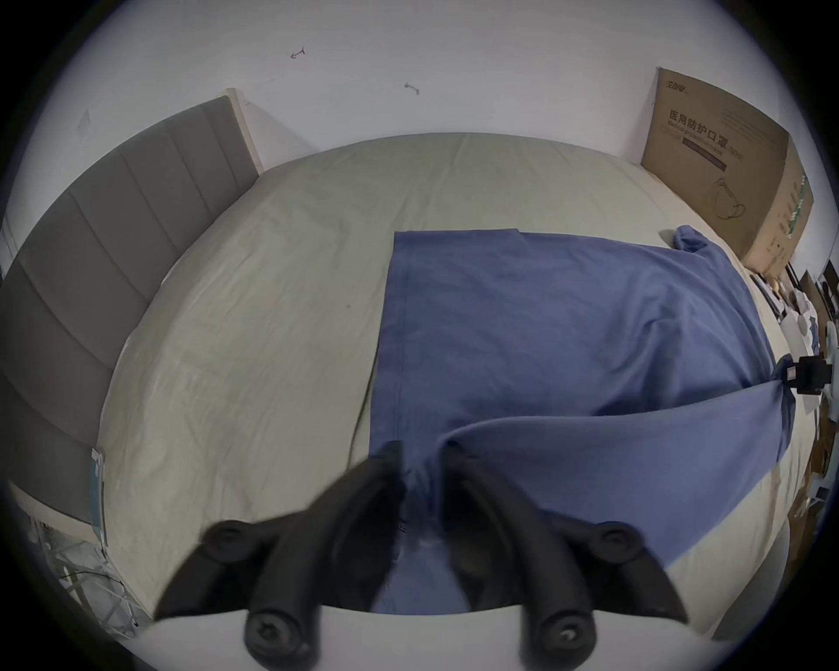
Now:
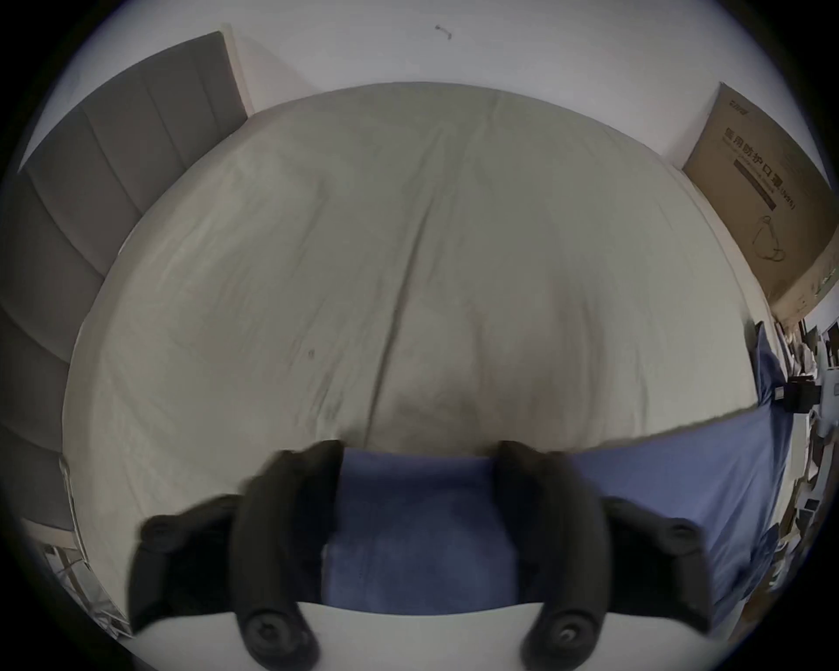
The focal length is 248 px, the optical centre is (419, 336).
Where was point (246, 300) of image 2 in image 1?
[306, 285]
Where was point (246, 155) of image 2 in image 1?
[276, 202]
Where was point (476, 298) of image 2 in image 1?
[441, 270]
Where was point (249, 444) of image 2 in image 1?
[311, 355]
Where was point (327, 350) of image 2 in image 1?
[360, 301]
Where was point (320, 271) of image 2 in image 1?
[353, 267]
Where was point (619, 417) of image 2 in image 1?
[539, 322]
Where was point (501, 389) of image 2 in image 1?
[456, 309]
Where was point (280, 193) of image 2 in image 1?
[316, 228]
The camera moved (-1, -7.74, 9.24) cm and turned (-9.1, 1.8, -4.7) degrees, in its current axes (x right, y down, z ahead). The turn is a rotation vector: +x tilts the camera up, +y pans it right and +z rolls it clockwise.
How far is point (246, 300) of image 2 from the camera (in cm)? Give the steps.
In image 1: (306, 285)
Lens distortion: too large to triangulate
Depth by eye: about 13.3 cm
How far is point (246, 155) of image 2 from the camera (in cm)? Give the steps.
In image 1: (276, 202)
Lens distortion: too large to triangulate
Depth by eye: about 24.8 cm
